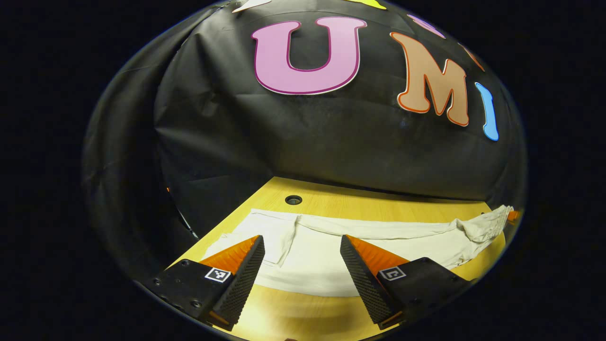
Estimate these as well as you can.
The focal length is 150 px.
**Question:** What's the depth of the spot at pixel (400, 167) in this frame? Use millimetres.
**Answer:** 321 mm

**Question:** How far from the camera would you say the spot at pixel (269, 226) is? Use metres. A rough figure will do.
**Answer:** 0.30 m

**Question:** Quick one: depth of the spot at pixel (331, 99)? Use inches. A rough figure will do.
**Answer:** 11 in

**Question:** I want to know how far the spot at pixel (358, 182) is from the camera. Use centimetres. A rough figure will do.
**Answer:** 39 cm

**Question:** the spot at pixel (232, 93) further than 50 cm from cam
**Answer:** No

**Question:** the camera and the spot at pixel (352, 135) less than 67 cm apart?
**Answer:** Yes

